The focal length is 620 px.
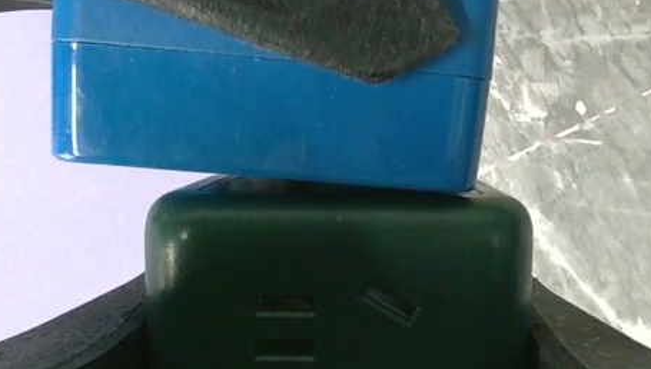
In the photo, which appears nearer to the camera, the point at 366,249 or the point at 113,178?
the point at 366,249

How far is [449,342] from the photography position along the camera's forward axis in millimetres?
86

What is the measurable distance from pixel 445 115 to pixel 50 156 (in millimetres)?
624

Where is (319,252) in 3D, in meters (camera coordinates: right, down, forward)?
(-0.001, 0.009, 0.085)

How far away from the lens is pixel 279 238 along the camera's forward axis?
0.085 meters

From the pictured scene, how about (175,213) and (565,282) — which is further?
(565,282)

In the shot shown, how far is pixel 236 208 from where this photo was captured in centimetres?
8.7

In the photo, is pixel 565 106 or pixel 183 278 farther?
pixel 565 106

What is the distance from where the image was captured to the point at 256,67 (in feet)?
0.274

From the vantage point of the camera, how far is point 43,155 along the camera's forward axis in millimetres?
635

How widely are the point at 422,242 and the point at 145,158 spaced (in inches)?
1.55

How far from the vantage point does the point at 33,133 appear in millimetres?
637

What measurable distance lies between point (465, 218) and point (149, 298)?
0.046 m

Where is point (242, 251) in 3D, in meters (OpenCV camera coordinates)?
(-0.011, 0.009, 0.086)

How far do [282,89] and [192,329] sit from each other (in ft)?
0.116

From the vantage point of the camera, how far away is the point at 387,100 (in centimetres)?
8.3

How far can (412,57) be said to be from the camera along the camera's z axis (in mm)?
77

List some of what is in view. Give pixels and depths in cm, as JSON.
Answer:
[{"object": "green cube", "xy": [334, 366], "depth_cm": 8.7}]
